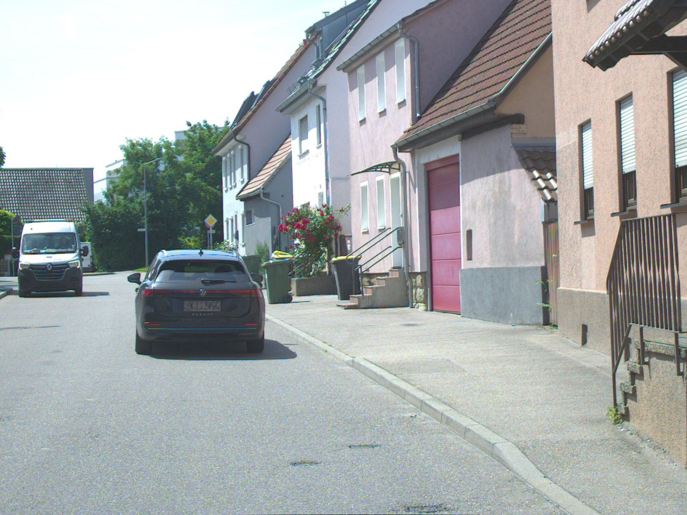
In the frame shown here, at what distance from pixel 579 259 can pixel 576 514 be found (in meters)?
11.8

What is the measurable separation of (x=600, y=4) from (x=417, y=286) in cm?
1460

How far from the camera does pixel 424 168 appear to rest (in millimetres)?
30666

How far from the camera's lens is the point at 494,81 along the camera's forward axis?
88.0 feet

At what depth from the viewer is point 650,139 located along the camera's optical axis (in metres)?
14.8

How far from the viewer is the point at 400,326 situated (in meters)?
25.5

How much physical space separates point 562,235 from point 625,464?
42.5 feet

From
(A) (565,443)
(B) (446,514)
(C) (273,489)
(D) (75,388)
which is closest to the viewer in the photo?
(B) (446,514)

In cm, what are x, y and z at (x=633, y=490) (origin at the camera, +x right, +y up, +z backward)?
(166, -133, -841)

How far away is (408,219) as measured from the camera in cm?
3262

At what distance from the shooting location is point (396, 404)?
44.9ft

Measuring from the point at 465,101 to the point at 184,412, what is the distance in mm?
16223

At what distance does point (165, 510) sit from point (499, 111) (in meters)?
16.6

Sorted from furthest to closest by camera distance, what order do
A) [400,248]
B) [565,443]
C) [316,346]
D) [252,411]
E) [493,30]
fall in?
[400,248], [493,30], [316,346], [252,411], [565,443]

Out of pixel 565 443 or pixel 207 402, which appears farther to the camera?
pixel 207 402

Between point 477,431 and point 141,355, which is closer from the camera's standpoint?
point 477,431

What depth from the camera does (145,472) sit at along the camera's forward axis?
9.47 m

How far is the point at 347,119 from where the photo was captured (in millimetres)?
40329

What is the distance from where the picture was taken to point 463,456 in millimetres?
10196

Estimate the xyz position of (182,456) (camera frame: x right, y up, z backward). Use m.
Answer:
(-1.12, -1.38, -10.24)

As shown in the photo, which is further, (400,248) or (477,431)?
(400,248)

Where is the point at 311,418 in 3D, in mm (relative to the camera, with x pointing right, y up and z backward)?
(-279, -1371, -12643)

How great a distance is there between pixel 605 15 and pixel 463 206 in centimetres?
1132
